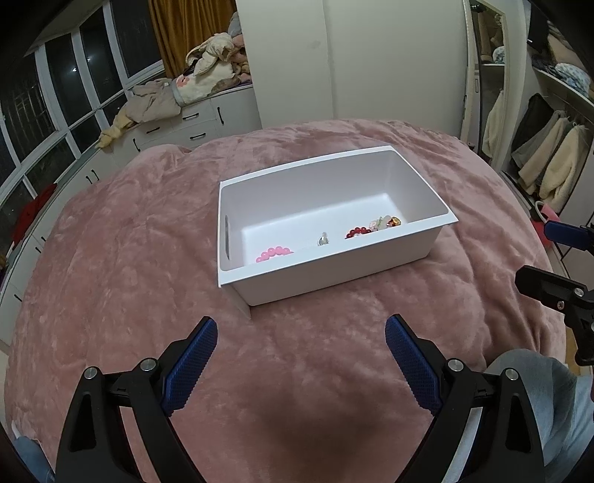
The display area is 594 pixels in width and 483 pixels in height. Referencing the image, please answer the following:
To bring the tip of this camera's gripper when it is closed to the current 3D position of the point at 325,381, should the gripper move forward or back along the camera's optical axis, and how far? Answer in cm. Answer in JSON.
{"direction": "forward", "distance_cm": 10.5}

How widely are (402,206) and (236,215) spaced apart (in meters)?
0.29

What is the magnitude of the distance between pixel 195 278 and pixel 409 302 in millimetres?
319

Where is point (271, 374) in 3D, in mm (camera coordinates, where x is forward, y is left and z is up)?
(247, 33, -141)

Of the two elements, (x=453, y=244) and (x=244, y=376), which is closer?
(x=244, y=376)

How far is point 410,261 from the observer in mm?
311

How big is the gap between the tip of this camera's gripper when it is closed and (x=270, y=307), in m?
0.18

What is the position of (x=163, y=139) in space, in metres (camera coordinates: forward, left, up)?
(1.354, 1.040, 0.893)

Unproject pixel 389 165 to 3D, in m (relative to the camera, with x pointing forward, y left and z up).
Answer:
(0.350, -0.156, 0.158)

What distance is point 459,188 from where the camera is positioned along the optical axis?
36.6 centimetres

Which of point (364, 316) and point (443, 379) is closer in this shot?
point (443, 379)

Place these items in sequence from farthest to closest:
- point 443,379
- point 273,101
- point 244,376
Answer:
point 273,101, point 244,376, point 443,379

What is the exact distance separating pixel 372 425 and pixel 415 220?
11.91 inches

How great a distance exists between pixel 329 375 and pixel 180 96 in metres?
1.68

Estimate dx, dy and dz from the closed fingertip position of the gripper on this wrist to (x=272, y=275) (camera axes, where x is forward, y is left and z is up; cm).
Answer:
(12.2, 2.9, 1.3)

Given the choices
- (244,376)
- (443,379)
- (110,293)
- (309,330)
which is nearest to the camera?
(443,379)

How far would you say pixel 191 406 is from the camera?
0.721ft

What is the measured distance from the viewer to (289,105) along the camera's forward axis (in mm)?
973

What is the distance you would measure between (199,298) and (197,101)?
1.48m

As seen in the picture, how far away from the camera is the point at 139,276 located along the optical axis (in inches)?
12.94

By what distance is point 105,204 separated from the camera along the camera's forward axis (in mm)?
425

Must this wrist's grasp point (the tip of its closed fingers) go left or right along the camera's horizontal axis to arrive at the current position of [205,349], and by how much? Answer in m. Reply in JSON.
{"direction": "left", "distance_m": 0.044}

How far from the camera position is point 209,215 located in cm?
41.5

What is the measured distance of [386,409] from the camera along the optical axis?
7.91 inches

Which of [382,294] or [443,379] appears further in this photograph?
[382,294]

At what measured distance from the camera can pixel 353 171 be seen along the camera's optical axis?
1.153 feet

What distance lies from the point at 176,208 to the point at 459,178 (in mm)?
613
